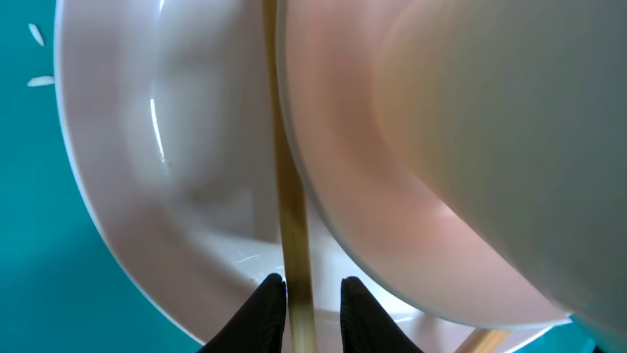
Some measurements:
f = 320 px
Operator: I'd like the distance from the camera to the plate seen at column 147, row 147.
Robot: 0.092m.
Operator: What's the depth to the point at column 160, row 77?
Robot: 0.088m.
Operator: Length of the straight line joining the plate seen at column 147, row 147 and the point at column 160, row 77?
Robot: 0.020m.
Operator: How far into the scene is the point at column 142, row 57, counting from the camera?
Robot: 0.083m.
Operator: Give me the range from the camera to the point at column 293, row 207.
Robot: 0.104m.
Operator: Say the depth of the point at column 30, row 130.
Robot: 0.095m.
